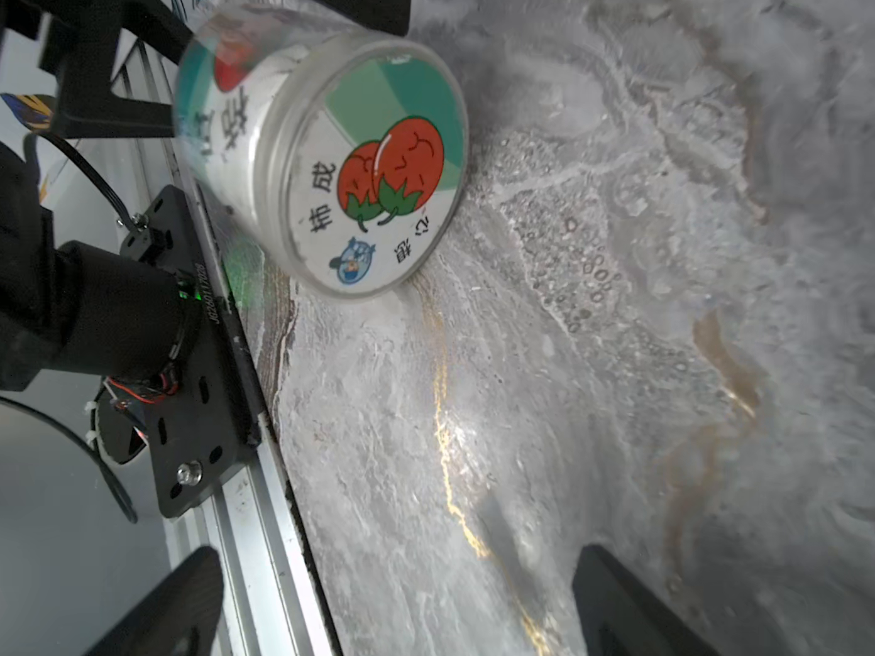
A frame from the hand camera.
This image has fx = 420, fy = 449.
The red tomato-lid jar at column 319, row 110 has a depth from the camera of 114 millimetres.
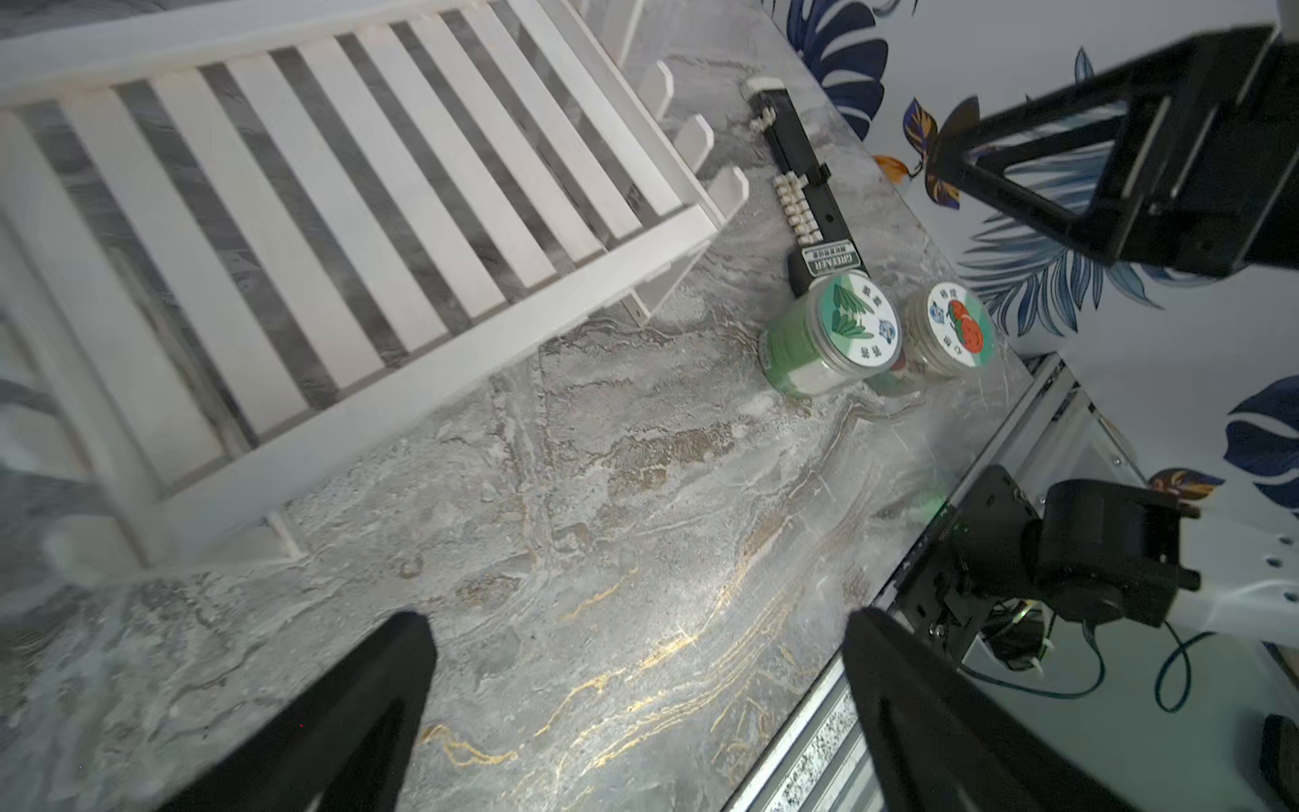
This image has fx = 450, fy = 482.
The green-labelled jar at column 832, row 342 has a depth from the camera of 350 millimetres.
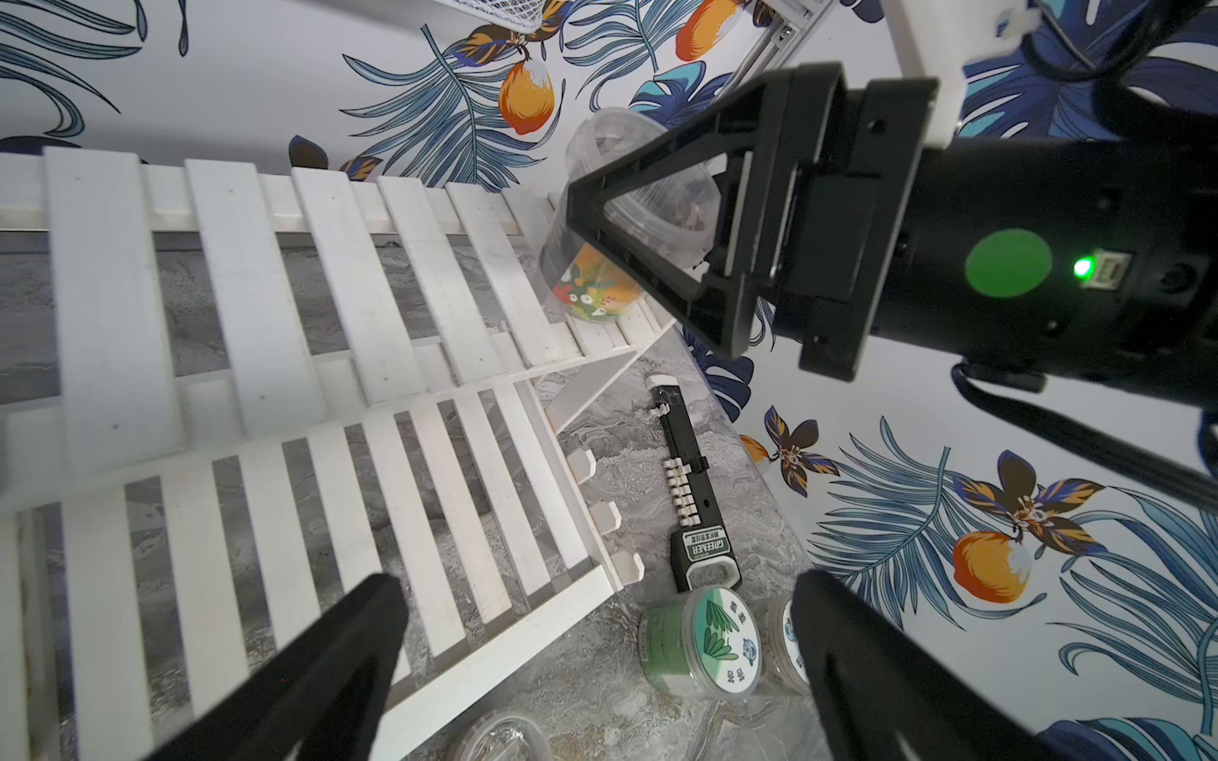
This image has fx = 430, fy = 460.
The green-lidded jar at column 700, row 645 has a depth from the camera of 372 millimetres.
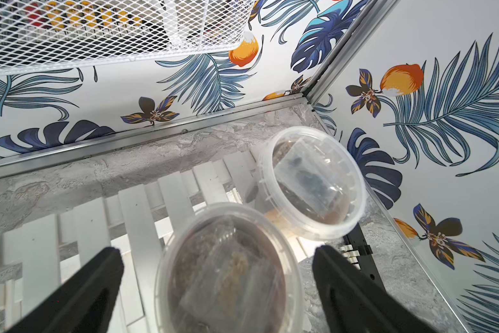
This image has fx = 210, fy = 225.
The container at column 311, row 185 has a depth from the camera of 137 millimetres.
